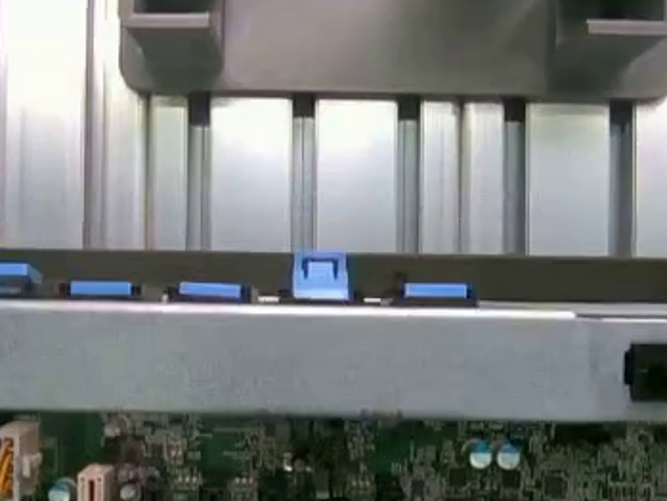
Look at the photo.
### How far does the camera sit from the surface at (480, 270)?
The surface at (480, 270) sits about 27.0 centimeters away.

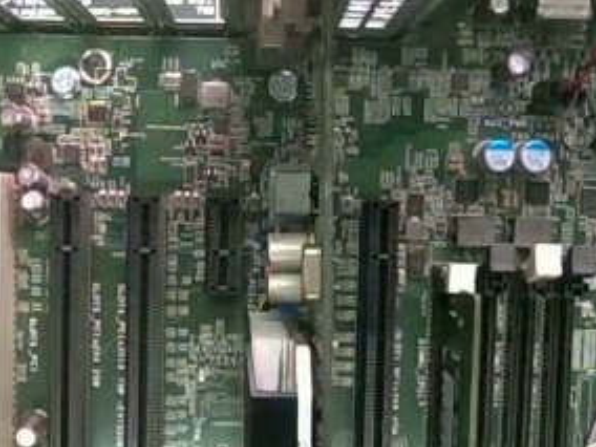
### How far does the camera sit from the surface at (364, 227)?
The surface at (364, 227) sits about 22.0 centimeters away.

